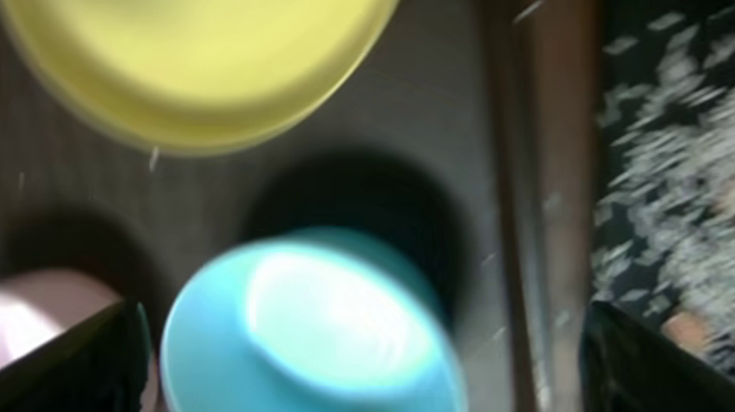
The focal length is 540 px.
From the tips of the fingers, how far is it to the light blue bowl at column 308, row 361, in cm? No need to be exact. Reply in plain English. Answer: The separation between the fingertips and the light blue bowl at column 308, row 361 measures 17 centimeters.
